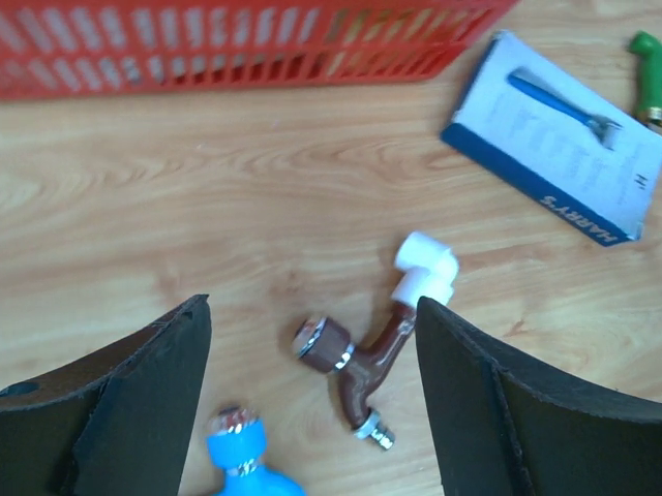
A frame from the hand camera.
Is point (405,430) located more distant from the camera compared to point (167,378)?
yes
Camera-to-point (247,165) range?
about 35.7 cm
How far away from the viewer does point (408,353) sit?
about 35.2 cm
